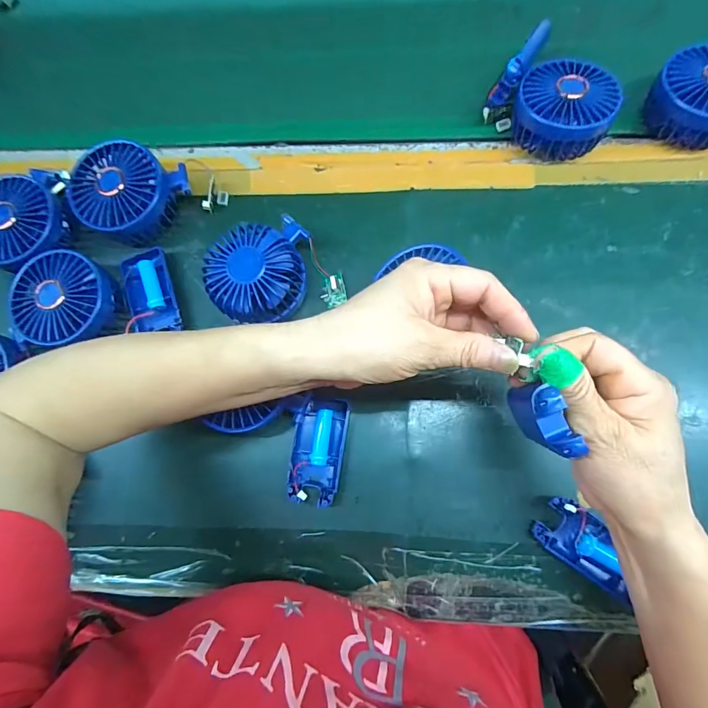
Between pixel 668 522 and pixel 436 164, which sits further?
pixel 436 164

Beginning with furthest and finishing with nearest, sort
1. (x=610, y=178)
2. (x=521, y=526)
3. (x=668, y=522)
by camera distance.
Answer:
(x=610, y=178) > (x=521, y=526) > (x=668, y=522)

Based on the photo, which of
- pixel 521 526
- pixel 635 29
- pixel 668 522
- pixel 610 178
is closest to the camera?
pixel 668 522

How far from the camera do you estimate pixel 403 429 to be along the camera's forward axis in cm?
35.3

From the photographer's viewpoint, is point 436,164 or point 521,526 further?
point 436,164

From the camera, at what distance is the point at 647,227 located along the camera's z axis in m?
0.365

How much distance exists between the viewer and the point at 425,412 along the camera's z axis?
0.352 metres

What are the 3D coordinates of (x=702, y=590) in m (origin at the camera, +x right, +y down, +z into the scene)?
(0.190, 0.130, 0.204)

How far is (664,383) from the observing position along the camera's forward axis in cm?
21.2

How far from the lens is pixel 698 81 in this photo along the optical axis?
0.351 m

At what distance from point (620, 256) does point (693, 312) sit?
78 millimetres

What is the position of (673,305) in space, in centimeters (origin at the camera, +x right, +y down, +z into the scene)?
(28.1, -4.1, 34.9)

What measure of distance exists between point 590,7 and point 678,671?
58.0cm

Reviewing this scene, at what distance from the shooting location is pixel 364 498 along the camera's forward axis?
346 millimetres

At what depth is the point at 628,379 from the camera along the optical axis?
0.704 ft

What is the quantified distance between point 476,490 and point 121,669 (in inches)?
10.57

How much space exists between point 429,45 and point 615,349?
0.400 meters

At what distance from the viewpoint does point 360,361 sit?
0.224 meters

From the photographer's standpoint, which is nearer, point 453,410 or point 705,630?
point 705,630

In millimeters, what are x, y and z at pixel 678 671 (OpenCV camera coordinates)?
(194, 189, 219)

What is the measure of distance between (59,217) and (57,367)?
21.5 centimetres

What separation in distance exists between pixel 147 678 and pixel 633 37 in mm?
673

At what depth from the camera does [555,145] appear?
36.4 cm
